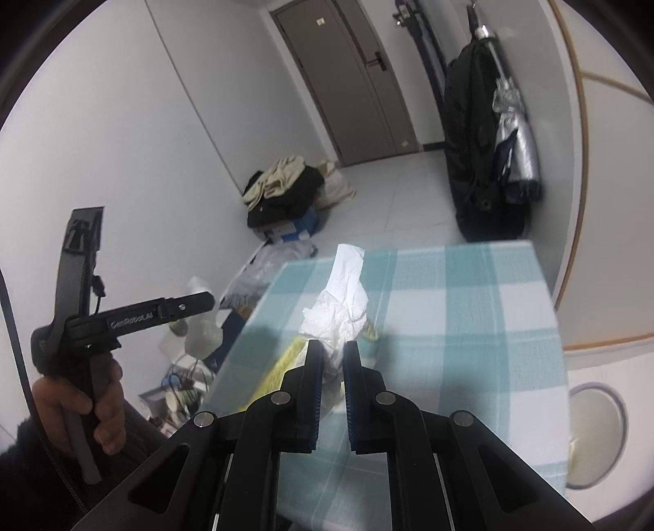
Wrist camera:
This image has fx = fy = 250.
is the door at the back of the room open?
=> No, the door is closed.
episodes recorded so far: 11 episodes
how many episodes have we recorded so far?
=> We have recorded 11 episodes so far.
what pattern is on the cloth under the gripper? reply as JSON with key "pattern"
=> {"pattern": "checked"}
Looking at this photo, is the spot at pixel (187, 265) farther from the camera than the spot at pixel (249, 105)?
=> no
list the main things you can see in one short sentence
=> I can see a gripper holding a white tissue, a cloth-covered surface, a hand holding a black device, a door, a hanging dark garment, a silvery umbrella and a pile of clothes and bags.
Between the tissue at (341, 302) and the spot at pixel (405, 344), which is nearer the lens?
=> tissue at (341, 302)
